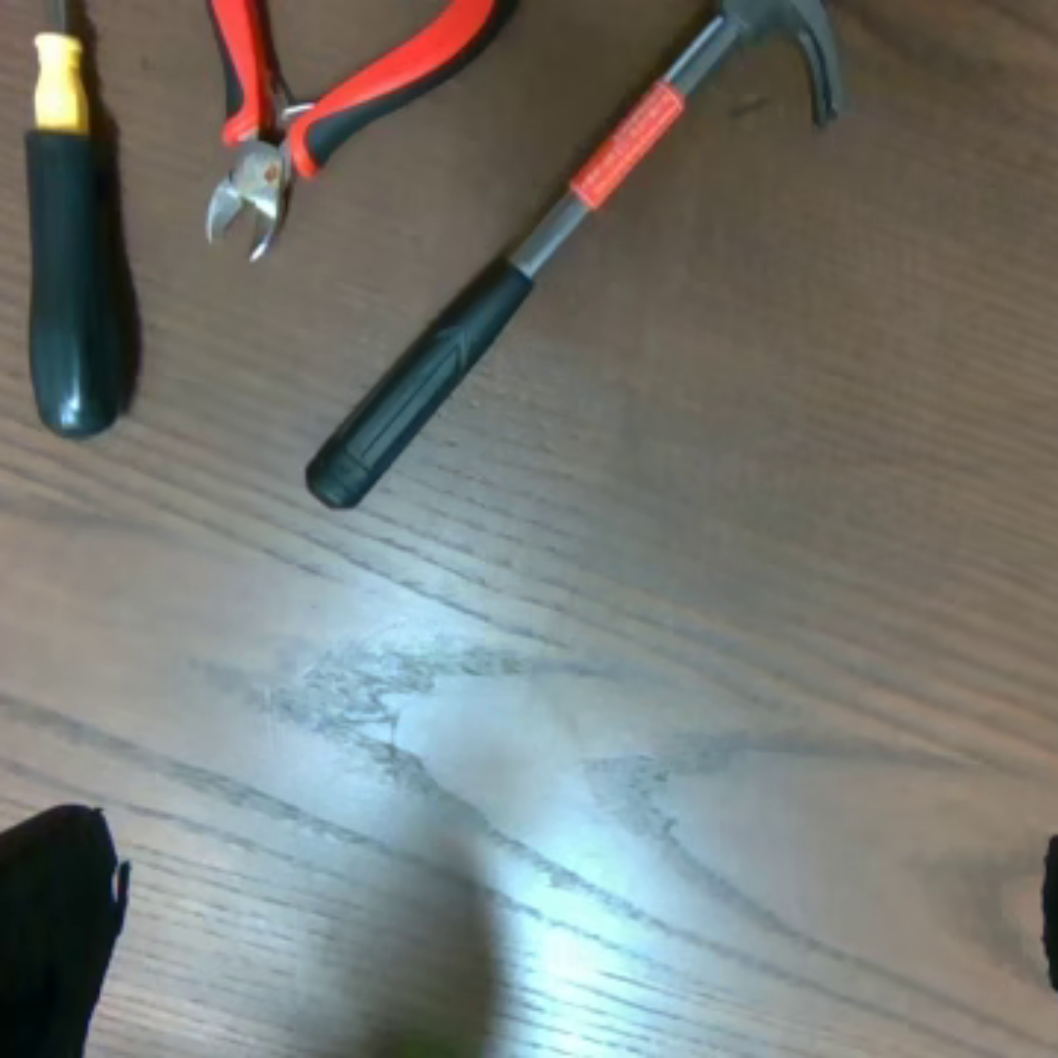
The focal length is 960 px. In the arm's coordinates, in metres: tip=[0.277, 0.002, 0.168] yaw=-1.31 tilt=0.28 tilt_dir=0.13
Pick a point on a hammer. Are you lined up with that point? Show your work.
Hammer: at (360, 454)
Spot straight below the gripper: (559, 536)
Error right in the picture: about -0.055 m
Error up in the picture: about 0.024 m
Picture right, in the arm's axes = (cos(yaw), sin(yaw)) = (cos(-1.31), sin(-1.31)) = (0.258, -0.966)
Picture up, in the arm's axes = (-sin(yaw), cos(yaw)) = (0.966, 0.258)
Move = error right * picture right + error up * picture up = -0.055 * (0.258, -0.966) + 0.024 * (0.966, 0.258) = (0.009, 0.059) m
Target = tip + move = (0.277, 0.002) + (0.009, 0.059) = (0.286, 0.061) m
Distance to move = sqrt(0.009^2 + 0.059^2) = 0.060 m
Lined up (within 0.02 m)? 0.060 >= 0.02, so no
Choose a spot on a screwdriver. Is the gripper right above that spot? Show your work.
Screwdriver: at (80, 342)
Spot straight below the gripper: (559, 536)
Error right in the picture: about -0.122 m
Error up in the picture: about 0.053 m
Picture right, in the arm's axes = (cos(yaw), sin(yaw)) = (cos(-1.31), sin(-1.31)) = (0.258, -0.966)
Picture up, in the arm's axes = (-sin(yaw), cos(yaw)) = (0.966, 0.258)
Move = error right * picture right + error up * picture up = -0.122 * (0.258, -0.966) + 0.053 * (0.966, 0.258) = (0.020, 0.132) m
Target = tip + move = (0.277, 0.002) + (0.020, 0.132) = (0.297, 0.134) m
Distance to move = sqrt(0.020^2 + 0.132^2) = 0.134 m
Lined up (within 0.02 m)? 0.134 >= 0.02, so no
